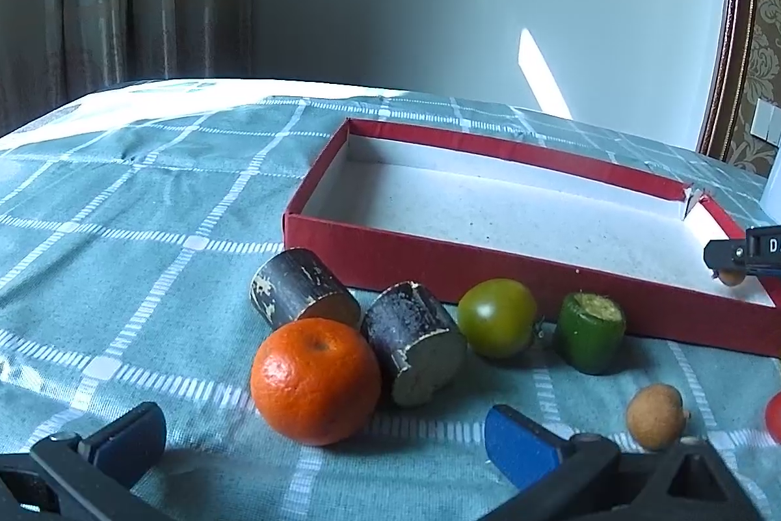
<question>If a push sent the orange near (x=315, y=382) sliding away from the green tomato near (x=496, y=311), which direction would it head from the camera's viewpoint, right or left?</question>
<answer>Left</answer>
<question>If someone behind the camera can't find the orange near (x=315, y=382), should I say check to the left or right of the green tomato near (x=496, y=311)?</question>
<answer>Left</answer>
<question>As a diptych made by cutting this image in two, which panel omits the part of the checked teal cloth near (x=70, y=276), right or left?</question>
<answer>Right</answer>
